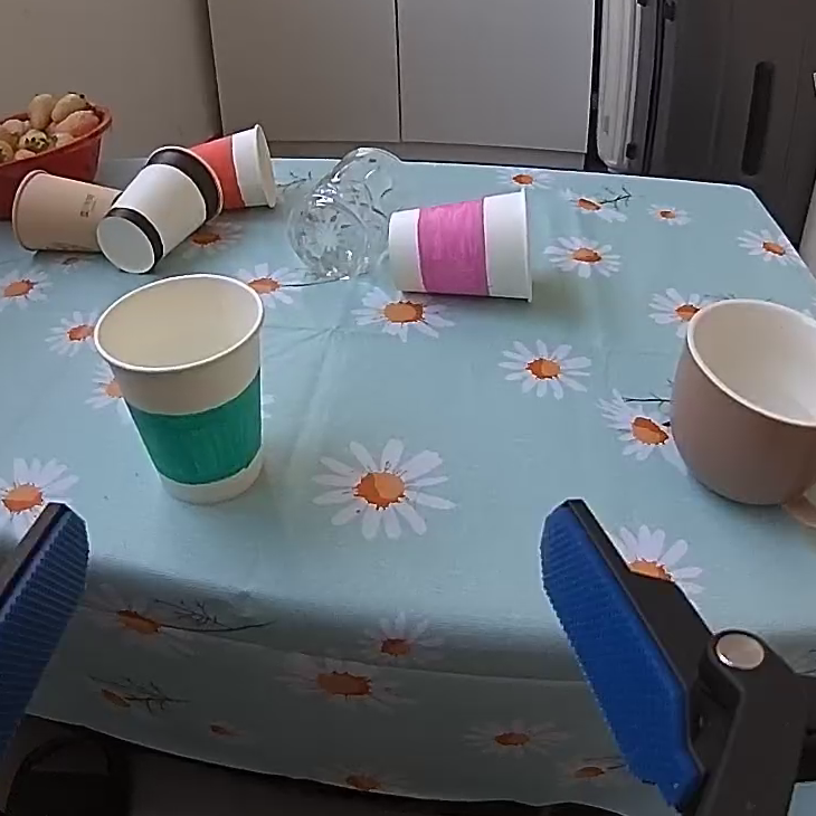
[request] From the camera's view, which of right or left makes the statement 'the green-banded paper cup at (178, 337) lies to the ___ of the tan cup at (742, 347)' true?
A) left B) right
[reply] A
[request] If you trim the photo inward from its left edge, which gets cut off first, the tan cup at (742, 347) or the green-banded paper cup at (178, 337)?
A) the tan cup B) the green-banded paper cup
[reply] B
